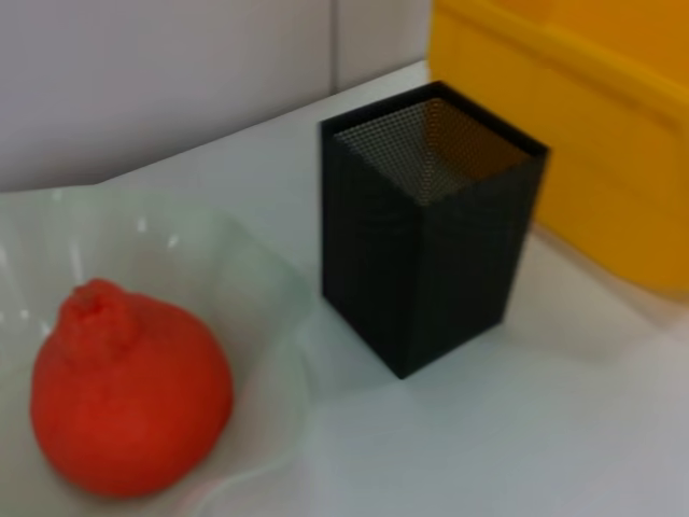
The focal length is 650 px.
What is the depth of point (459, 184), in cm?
32.0
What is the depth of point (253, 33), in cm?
45.6
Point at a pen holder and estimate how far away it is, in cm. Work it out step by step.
Location: (429, 182)
Endpoints: (434, 83), (434, 359)
Size in the image = 359 − 83 = 276 px
Physical size ≈ 13.5 cm
Distance = focal length × physical size / size in the image = 650 × 13.5 / 276 = 31.8 cm
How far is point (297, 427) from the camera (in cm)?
24.2
